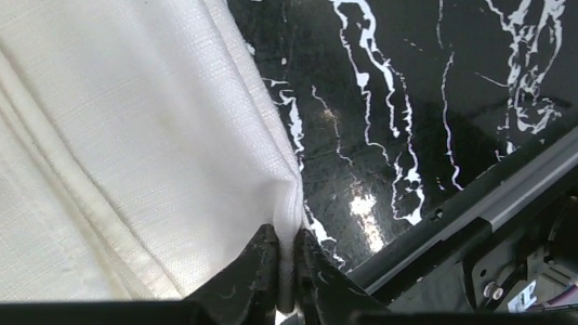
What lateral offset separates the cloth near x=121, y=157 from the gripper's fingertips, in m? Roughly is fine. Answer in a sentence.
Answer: Lining my fingers up with the cloth near x=121, y=157 takes a sideways move of 0.06 m to the left.
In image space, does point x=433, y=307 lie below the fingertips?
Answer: Yes.
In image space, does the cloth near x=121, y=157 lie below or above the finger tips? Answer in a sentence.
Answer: The cloth near x=121, y=157 appears above the finger tips in the picture.
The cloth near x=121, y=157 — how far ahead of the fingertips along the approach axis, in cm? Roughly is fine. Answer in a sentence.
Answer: The fingertips would draw even with the cloth near x=121, y=157 after a forward move of 2 cm.
